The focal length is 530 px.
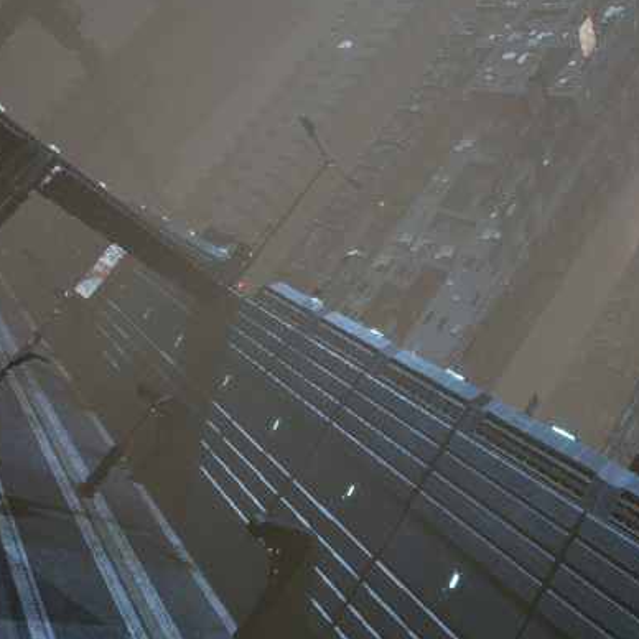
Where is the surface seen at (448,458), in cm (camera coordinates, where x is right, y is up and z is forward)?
(542, -570, 2140)

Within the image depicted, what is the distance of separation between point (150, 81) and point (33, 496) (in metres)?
62.6

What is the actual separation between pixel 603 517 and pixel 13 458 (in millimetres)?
24809

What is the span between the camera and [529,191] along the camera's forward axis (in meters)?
43.6

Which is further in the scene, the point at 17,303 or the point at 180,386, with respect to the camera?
the point at 17,303

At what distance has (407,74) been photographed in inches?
2961

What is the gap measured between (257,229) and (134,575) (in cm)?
5222

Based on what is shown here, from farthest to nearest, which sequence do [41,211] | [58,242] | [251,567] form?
[41,211], [58,242], [251,567]

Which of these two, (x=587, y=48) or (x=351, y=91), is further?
(x=351, y=91)

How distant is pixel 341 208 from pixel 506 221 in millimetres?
17363

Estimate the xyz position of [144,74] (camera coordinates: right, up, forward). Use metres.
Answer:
(-22.23, 32.00, 71.47)

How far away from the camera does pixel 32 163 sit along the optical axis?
30.6 metres

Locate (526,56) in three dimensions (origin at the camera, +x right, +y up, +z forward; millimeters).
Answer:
(20256, 25747, 48072)

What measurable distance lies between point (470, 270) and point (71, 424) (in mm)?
30623

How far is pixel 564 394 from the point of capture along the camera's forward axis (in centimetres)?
5808

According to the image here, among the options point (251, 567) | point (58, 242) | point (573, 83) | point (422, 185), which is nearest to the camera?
point (251, 567)

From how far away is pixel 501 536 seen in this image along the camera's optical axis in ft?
61.5

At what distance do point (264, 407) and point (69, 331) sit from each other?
2305 centimetres

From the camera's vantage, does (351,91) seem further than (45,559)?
Yes

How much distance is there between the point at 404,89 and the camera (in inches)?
2985

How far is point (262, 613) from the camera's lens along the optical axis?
22965 millimetres

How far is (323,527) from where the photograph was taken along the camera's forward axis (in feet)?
77.0

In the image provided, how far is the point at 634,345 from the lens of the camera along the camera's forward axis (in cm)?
5567
